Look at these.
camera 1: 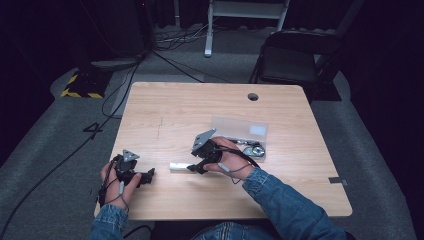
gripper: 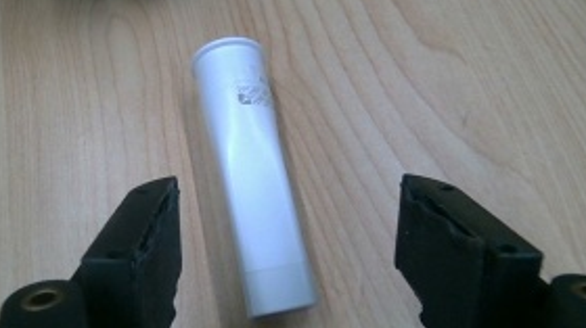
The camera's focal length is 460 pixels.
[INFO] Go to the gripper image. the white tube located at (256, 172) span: 8.8 cm
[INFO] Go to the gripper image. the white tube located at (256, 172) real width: 1.9 cm
